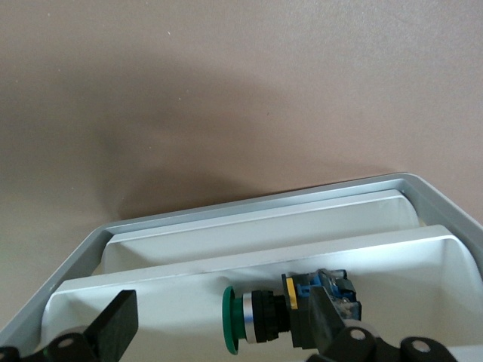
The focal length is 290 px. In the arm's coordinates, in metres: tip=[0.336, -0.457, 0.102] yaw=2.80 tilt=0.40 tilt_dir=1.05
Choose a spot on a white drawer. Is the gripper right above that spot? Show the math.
White drawer: pixel (226, 260)
Going straight down, the gripper lands at: (229, 272)
Error right in the image: about -0.002 m
Error up in the image: about 0.002 m
Image right, in the arm's axes = (cos(yaw), sin(yaw)) = (cos(2.80), sin(2.80)) = (-0.942, 0.335)
Image up, in the arm's axes = (-sin(yaw), cos(yaw)) = (-0.335, -0.942)
Move = error right * image right + error up * image up = -0.002 * (-0.942, 0.335) + 0.002 * (-0.335, -0.942) = (0.001, -0.003) m
Target = tip + move = (0.336, -0.457) + (0.001, -0.003) = (0.337, -0.460) m
Length of the move = sqrt(0.001^2 + (-0.003)^2) = 0.003 m
Lined up (within 0.02 m)? 0.003 < 0.02, so yes
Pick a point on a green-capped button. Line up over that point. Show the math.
Green-capped button: pixel (260, 317)
Going straight down, the gripper lands at: (229, 272)
Error right in the image: about 0.020 m
Error up in the image: about -0.009 m
Image right, in the arm's axes = (cos(yaw), sin(yaw)) = (cos(2.80), sin(2.80)) = (-0.942, 0.335)
Image up, in the arm's axes = (-sin(yaw), cos(yaw)) = (-0.335, -0.942)
Move = error right * image right + error up * image up = 0.020 * (-0.942, 0.335) + (-0.009) * (-0.335, -0.942) = (-0.016, 0.015) m
Target = tip + move = (0.336, -0.457) + (-0.016, 0.015) = (0.320, -0.442) m
Length of the move = sqrt((-0.016)^2 + 0.015^2) = 0.022 m
Lined up before moving (within 0.02 m)? 0.022 >= 0.02, so no
